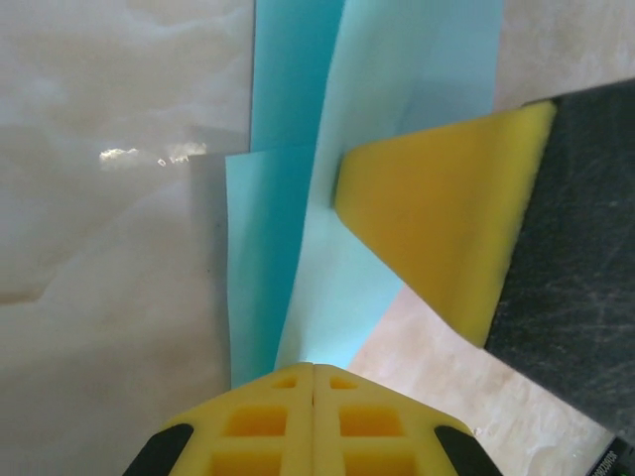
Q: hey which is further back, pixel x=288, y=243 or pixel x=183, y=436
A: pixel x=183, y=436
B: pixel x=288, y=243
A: B
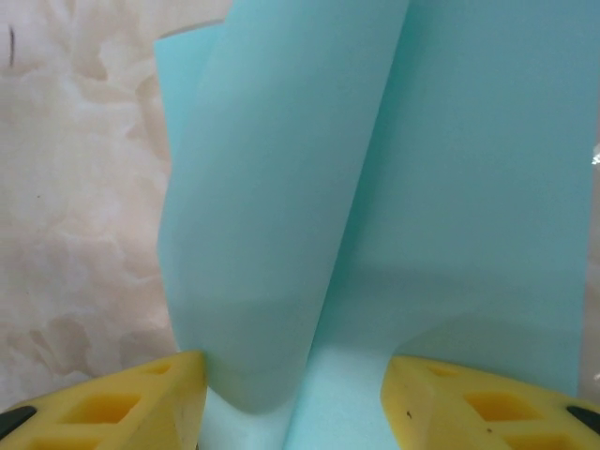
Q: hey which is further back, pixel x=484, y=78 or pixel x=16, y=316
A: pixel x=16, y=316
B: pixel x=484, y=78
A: A
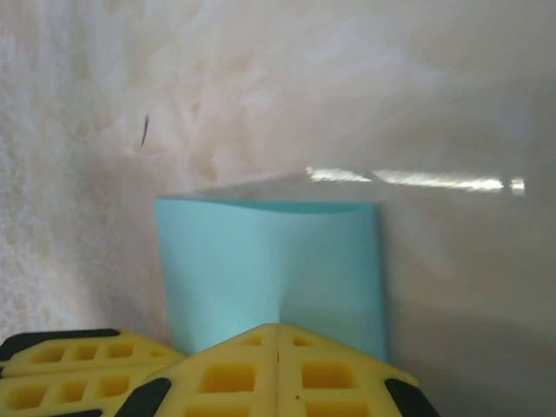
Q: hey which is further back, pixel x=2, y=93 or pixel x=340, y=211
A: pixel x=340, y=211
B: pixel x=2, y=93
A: B
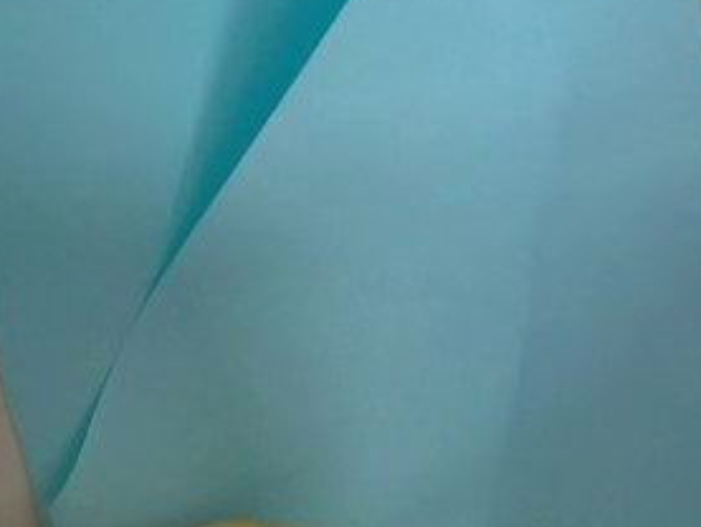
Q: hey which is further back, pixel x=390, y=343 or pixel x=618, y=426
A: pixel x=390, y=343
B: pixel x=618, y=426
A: B
